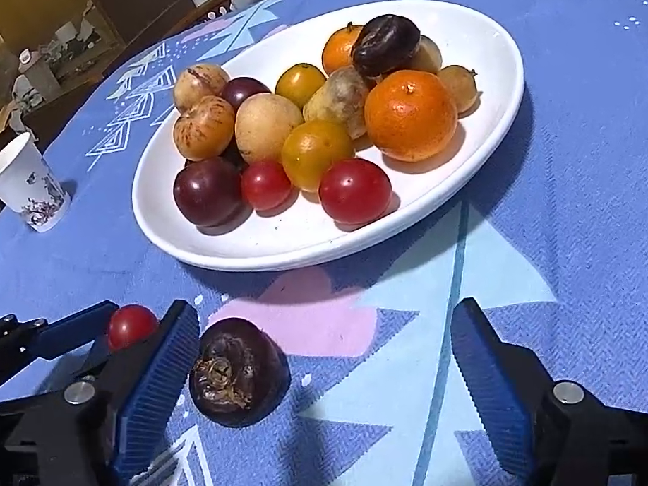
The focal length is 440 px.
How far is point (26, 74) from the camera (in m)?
1.127
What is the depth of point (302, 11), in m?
0.465
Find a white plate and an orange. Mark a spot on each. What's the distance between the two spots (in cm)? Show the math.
White plate: pixel (267, 242), depth ≈ 22.3 cm
Orange: pixel (408, 111), depth ≈ 20.0 cm
Gap in the image plane ≈ 9.4 cm
Depth gap = 22.3 - 20.0 = 2.3 cm
Straight-line distance = √(gap in the image plane² + depth gap²) = √(9.4² + 2.3²) = 9.7 cm
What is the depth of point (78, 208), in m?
0.374
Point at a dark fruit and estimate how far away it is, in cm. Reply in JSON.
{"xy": [239, 376], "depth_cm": 16.2}
